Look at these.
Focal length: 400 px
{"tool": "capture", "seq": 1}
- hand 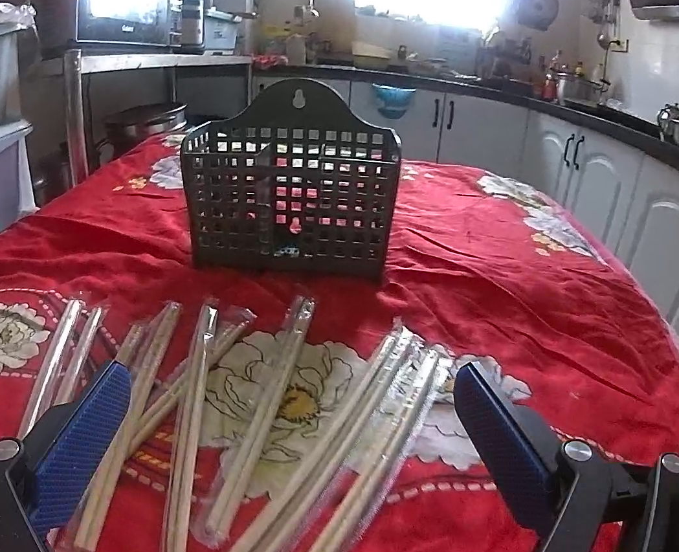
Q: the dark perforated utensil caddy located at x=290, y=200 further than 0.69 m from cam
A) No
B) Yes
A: A
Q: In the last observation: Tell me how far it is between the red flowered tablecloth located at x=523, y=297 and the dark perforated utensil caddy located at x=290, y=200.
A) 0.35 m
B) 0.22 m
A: B
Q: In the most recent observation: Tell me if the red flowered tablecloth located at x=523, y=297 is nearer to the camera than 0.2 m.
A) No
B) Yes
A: A
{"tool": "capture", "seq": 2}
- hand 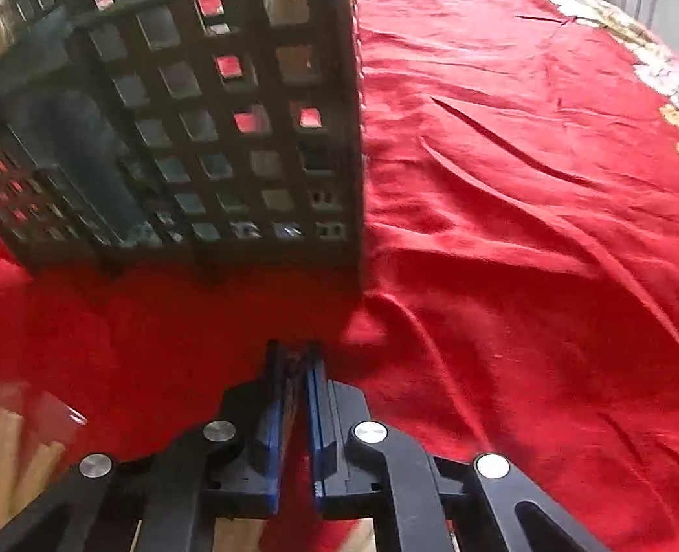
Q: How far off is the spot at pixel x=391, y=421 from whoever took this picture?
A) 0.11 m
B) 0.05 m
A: A
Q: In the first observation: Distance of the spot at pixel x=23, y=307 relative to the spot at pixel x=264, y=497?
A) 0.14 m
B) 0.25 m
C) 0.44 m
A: B
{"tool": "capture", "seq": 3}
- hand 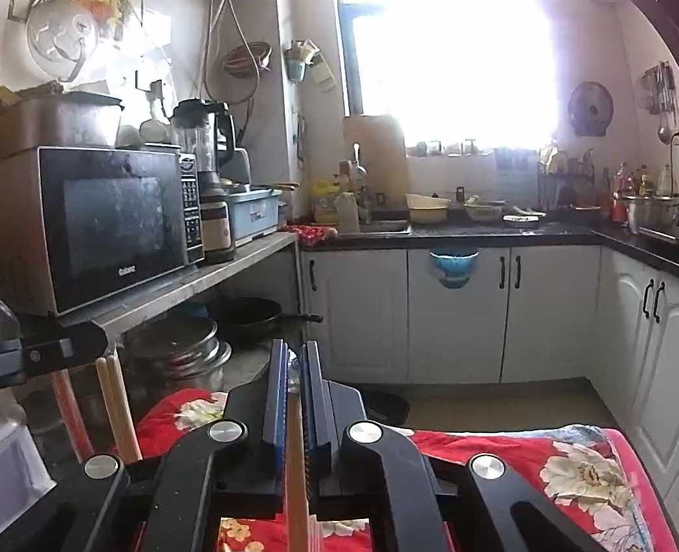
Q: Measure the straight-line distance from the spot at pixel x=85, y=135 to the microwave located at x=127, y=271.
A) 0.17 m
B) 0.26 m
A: B
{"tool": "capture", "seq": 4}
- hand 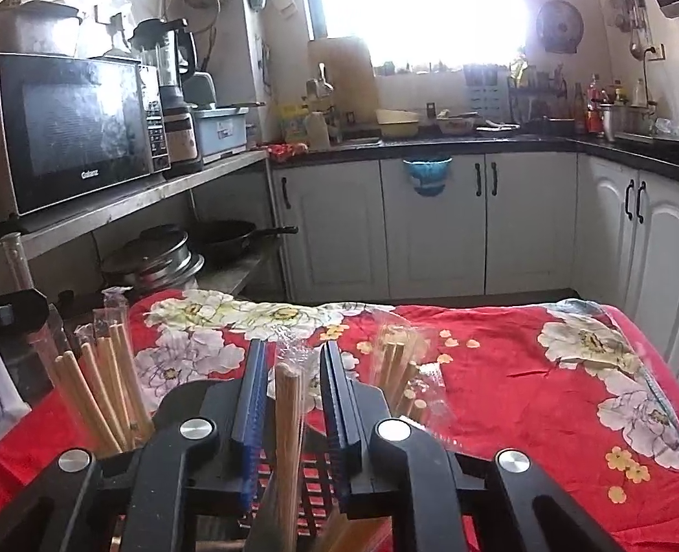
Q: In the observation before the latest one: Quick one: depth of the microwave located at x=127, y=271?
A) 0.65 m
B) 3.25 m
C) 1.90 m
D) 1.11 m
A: A
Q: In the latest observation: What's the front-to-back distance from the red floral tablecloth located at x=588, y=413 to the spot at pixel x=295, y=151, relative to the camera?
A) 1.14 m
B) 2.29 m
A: A
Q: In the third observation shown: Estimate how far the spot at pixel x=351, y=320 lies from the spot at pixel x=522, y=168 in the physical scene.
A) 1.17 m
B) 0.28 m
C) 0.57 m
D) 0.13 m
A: A
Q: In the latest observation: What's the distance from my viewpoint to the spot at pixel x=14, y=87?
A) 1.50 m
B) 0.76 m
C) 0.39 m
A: C
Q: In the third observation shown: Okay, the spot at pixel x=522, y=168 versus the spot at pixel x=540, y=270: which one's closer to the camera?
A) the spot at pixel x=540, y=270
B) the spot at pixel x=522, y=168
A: A
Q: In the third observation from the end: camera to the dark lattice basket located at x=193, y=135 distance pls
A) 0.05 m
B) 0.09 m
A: B
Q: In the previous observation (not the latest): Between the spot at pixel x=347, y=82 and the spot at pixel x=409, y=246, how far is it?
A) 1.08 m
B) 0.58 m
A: A
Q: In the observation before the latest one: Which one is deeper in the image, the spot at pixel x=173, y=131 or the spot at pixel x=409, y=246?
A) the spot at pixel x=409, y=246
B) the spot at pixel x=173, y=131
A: A
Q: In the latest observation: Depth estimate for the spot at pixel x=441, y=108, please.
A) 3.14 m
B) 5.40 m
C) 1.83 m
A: C
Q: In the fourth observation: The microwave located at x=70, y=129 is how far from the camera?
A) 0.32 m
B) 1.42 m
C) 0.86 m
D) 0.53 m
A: D
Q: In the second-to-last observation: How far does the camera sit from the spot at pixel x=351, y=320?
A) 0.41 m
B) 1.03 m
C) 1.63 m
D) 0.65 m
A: C
